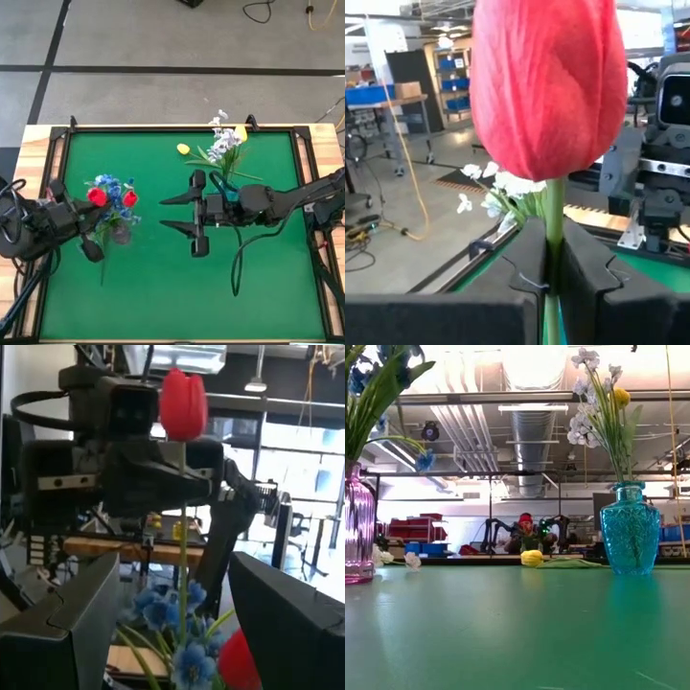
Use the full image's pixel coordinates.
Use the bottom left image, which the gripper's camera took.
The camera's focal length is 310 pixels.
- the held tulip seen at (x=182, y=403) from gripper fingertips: 127 mm
